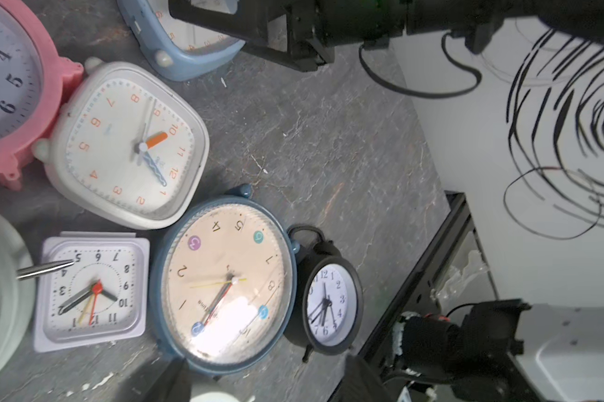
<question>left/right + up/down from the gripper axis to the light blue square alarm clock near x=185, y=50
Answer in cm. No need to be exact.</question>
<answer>7 centimetres to the left; 7 centimetres up</answer>
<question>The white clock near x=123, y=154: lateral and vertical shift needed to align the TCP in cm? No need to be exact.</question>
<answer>9 centimetres to the left; 2 centimetres up</answer>
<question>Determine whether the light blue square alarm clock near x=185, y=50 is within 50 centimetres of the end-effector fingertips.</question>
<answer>Yes</answer>
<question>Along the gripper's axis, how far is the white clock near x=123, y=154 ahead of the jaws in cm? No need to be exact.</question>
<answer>13 centimetres</answer>
